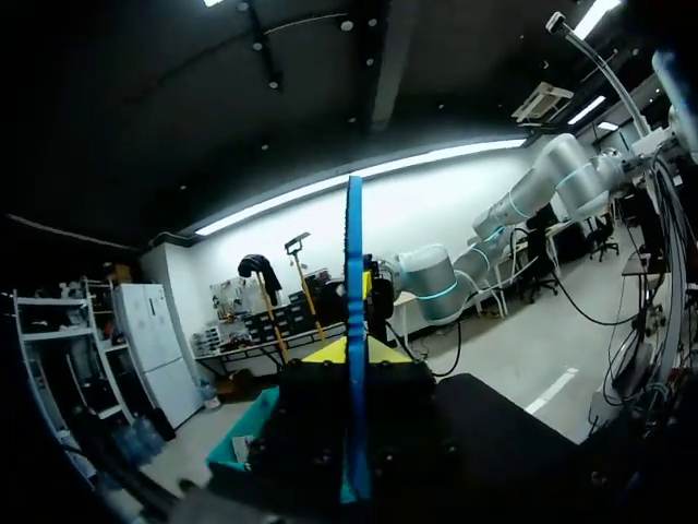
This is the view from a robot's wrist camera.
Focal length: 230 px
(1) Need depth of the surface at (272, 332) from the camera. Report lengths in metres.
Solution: From where the picture was taken, the surface at (272, 332) is about 2.60 m away.
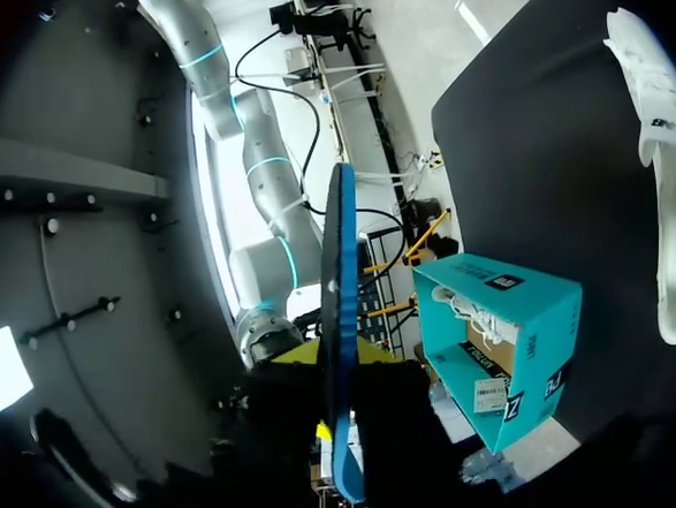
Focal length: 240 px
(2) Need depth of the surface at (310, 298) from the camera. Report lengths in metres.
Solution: From where the picture was taken, the surface at (310, 298) is about 3.11 m away.
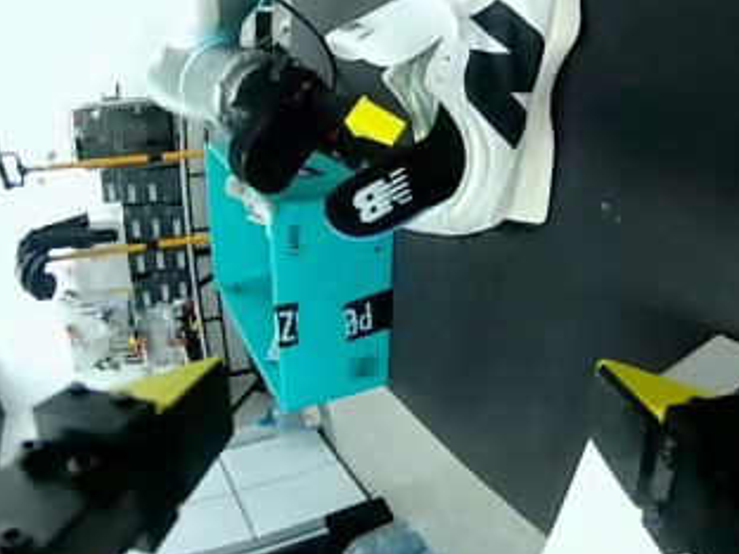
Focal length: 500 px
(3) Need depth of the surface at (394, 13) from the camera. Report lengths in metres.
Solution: From where the picture was taken, the surface at (394, 13) is about 0.30 m away.
